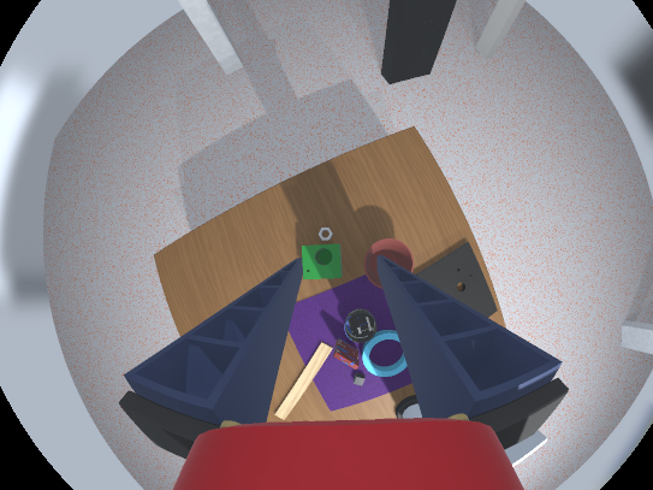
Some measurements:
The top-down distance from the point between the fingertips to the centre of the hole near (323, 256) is 0.044 m.
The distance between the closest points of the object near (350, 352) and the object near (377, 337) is 0.009 m.
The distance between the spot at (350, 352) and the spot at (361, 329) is 0.055 m.
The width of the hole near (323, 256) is 0.032 m.
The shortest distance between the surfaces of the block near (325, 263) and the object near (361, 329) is 0.075 m.
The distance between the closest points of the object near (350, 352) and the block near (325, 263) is 0.133 m.
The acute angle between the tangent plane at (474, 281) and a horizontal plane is 0 degrees.
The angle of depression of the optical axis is 83 degrees.
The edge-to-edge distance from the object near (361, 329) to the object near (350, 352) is 0.023 m.
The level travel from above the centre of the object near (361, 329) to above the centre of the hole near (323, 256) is 0.154 m.
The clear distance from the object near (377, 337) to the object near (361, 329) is 0.008 m.
